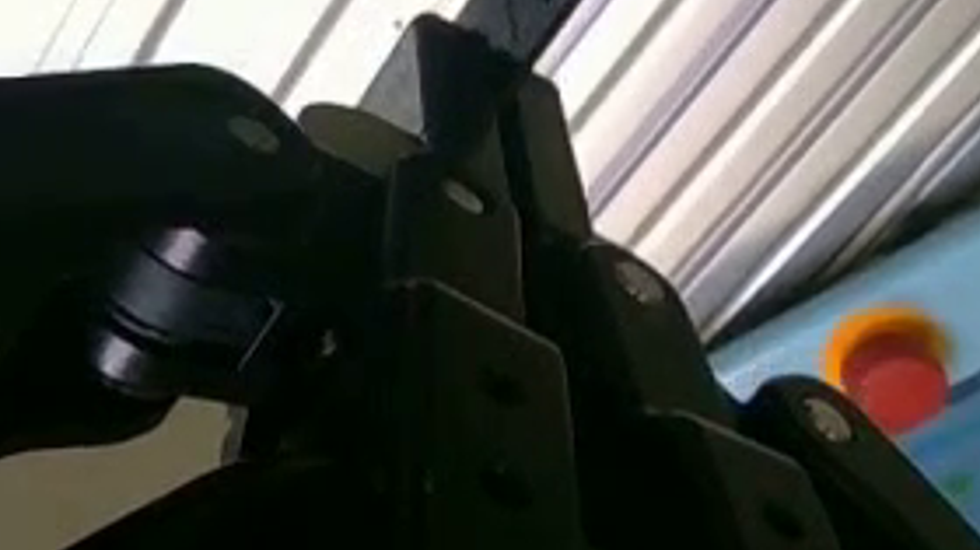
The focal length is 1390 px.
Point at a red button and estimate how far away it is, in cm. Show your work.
Location: (890, 373)
Edge pixels: (873, 336), (918, 427)
Apparent size = sqrt((918 - 873)^2 + (427 - 336)^2) = 102 px
Physical size ≈ 2.9 cm
Distance from the camera = focal length * physical size / apparent size = 1390 * 2.9 / 102 = 39.5 cm
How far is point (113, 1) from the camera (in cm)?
39.0
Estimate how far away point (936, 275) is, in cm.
40.0
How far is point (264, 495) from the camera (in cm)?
8.5
